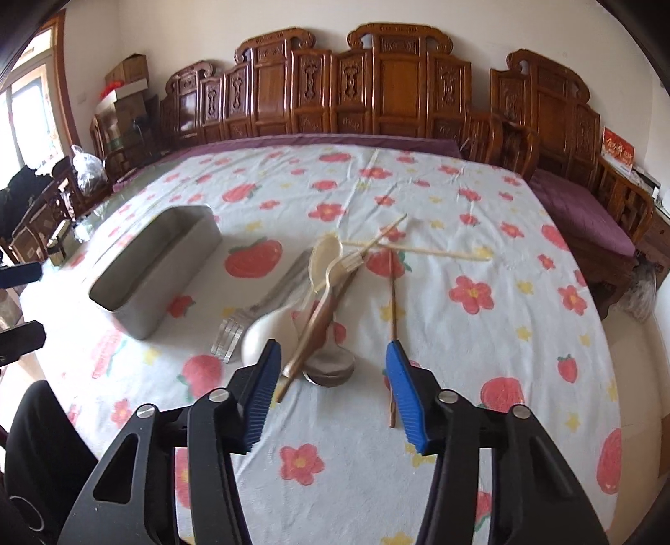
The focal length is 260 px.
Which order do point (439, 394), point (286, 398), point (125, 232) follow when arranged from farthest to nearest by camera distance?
point (125, 232), point (286, 398), point (439, 394)

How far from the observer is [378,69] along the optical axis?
3.053 feet

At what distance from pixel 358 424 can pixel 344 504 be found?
67 mm

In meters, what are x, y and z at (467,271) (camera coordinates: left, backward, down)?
(-0.164, -0.286, -0.014)

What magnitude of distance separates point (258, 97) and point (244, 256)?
1370 millimetres

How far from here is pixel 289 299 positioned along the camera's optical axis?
0.896 ft

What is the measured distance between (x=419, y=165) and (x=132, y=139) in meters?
1.944

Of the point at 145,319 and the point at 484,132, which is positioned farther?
the point at 484,132

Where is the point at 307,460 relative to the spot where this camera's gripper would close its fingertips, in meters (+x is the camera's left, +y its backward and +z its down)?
(0.021, -0.032, 0.097)

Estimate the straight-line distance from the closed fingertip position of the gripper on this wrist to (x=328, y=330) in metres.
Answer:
0.113

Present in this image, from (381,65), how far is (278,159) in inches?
35.23

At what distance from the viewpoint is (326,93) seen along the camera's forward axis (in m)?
1.071

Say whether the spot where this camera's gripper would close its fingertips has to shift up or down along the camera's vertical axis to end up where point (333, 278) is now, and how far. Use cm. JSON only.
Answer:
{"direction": "up", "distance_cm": 4.1}

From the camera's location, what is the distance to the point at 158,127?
4.631ft

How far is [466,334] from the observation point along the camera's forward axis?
0.745ft

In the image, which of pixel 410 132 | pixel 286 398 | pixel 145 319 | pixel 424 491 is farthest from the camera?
pixel 410 132

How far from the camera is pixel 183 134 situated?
4.668 feet

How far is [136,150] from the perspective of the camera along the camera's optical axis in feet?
4.191

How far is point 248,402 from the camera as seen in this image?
0.250 ft

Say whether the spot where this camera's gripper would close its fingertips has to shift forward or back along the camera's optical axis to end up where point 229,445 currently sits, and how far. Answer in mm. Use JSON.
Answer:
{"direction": "back", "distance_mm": 67}

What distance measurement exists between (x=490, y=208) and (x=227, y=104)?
160.4cm

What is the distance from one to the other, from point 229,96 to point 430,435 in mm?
1789

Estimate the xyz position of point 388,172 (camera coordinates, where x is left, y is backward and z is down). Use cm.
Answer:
(-11.4, -49.4, -22.8)

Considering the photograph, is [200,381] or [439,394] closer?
[439,394]

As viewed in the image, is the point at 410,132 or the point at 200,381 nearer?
the point at 200,381

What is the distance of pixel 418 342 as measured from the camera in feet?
0.745

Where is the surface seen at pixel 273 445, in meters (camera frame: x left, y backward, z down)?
(0.047, -0.169, 0.127)
